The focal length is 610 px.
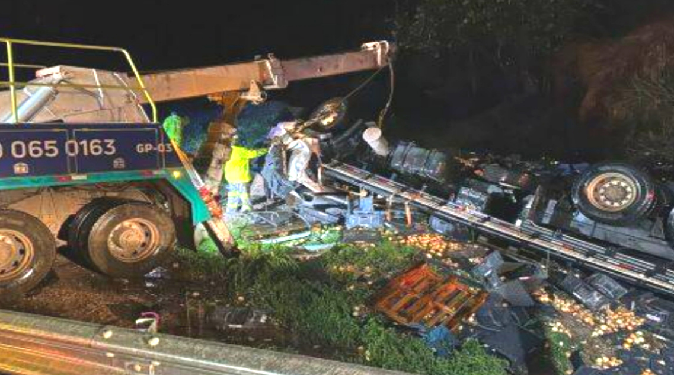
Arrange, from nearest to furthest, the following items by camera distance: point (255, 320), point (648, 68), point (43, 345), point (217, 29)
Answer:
point (43, 345)
point (255, 320)
point (648, 68)
point (217, 29)

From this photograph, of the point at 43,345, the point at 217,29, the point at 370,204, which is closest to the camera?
the point at 43,345

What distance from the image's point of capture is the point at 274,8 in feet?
91.5

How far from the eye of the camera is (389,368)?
18.6 ft

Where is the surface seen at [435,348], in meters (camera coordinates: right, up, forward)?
(0.99, -1.60, 6.13)

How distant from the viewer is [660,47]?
42.6 feet

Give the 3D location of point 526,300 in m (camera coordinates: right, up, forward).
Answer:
(2.18, -1.30, 7.09)

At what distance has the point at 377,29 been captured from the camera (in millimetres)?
23469

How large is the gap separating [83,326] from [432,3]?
14.4 meters

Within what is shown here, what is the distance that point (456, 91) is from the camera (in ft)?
62.9

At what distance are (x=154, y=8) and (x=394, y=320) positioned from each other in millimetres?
27596

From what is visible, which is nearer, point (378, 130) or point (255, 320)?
point (255, 320)

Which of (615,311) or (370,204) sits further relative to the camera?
(370,204)

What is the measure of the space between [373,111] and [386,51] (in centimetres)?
840

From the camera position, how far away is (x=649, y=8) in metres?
16.7

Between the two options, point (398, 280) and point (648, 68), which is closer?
point (398, 280)

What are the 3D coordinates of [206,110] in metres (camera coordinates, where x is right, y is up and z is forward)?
(-4.06, 2.39, 19.13)

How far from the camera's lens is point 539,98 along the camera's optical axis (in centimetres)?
1666

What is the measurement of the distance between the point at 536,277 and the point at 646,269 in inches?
52.3

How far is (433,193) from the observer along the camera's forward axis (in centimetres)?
993

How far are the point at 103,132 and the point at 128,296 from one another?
5.95 ft

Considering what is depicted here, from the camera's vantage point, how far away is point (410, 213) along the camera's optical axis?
381 inches

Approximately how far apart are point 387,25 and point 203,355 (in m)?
21.2
